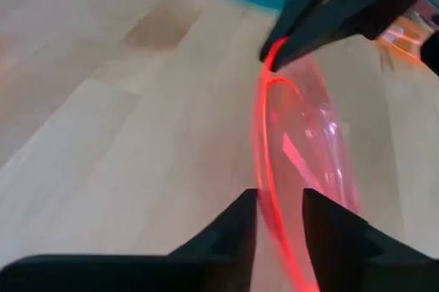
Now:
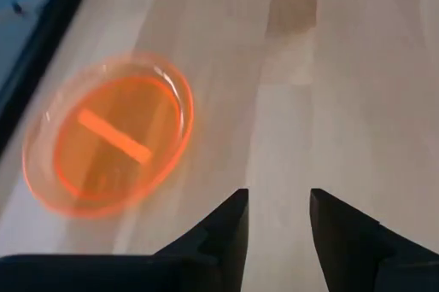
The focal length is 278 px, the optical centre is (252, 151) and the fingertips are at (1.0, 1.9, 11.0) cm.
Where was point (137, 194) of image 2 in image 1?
out of view
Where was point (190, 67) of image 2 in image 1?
[16, 35]
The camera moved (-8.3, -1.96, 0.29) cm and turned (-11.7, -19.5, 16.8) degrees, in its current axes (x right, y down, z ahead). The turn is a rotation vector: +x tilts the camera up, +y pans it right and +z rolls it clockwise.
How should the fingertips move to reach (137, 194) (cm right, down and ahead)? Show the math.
Match in image 1: out of view, so can't triangulate
Estimated depth ≈ 22.6 cm
Right of the camera = (x - centre x) · depth / focal length = (137 - 252) · 22.6 / 278 = -9.3 cm
Down from the camera = (y - centre y) · depth / focal length = (194 - 151) · 22.6 / 278 = 3.5 cm
Offset = (right, down, depth) - fingertips = (-9.3, 3.5, 22.6) - (1.0, 1.9, 11.0) = (-10.3, 1.6, 11.6) cm
Would closing now pinch that exact spot? no
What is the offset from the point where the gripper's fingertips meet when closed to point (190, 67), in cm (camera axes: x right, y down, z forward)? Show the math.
Match in image 1: (16, 35)
Lens distortion: small
With the camera's turn undone = (16, 35) rotated by (11.7, 19.5, -16.8) degrees = (109, 49)
Shift in x = 109 - 190 = -81 px
Pixels from centre = 109 - 252 = -143 px
Depth = (focal length · move right - pixels from centre · move ahead) / shift = (278 · (-8.3) - (-143) · 0.29) / (-81) = (-2307.4 - (-41.47)) / (-81) = -2265.93 / (-81) = 28.0 cm
Right of the camera = (x - centre x) · depth / focal length = (190 - 252) · 28.0 / 278 = -6.2 cm
Down from the camera = (y - centre y) · depth / focal length = (67 - 151) · 28.0 / 278 = -8.5 cm
Offset = (right, down, depth) - fingertips = (-6.2, -8.5, 28.0) - (1.0, 1.9, 11.0) = (-7.2, -10.4, 17.0) cm
Would closing now pinch that exact spot? no
